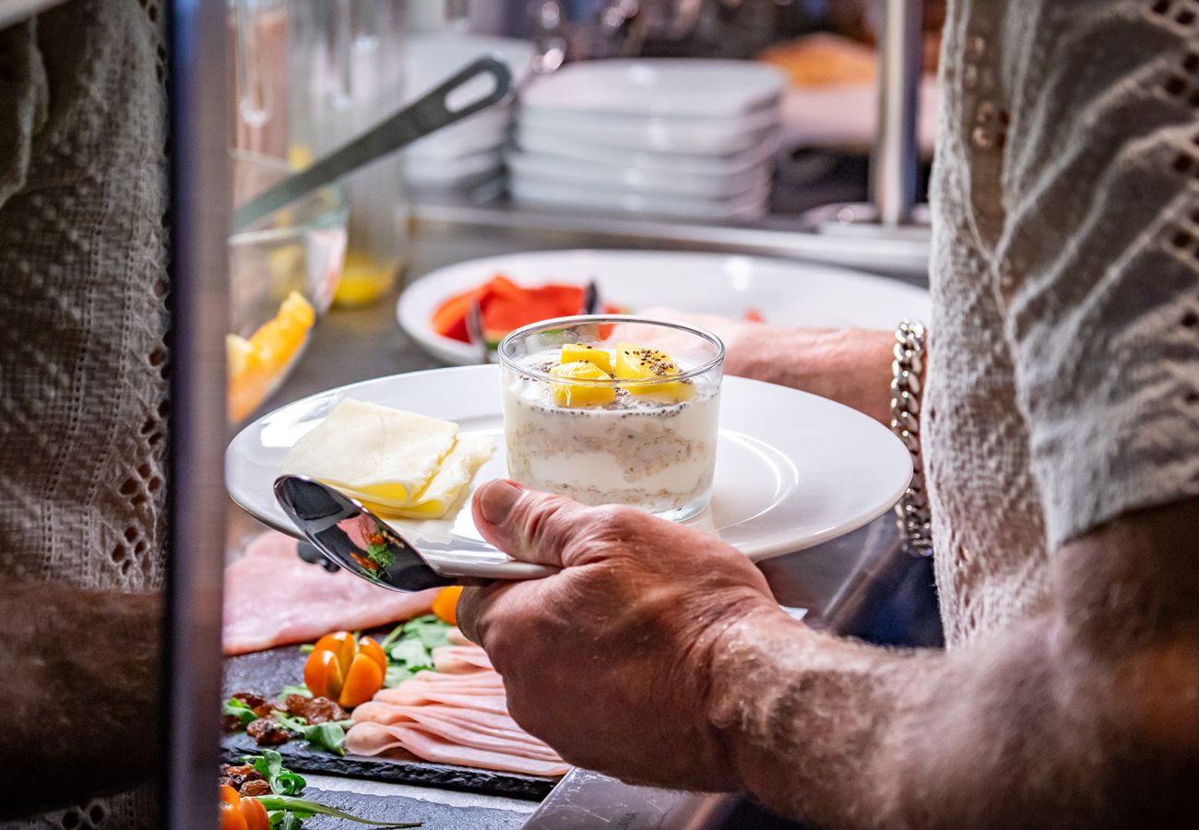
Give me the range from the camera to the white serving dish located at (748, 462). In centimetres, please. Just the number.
76.4
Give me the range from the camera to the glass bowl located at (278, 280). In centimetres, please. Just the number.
101.9
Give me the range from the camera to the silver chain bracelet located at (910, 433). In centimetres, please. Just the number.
84.9
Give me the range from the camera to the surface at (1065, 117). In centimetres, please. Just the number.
56.9
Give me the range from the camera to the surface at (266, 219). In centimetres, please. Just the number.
103.6
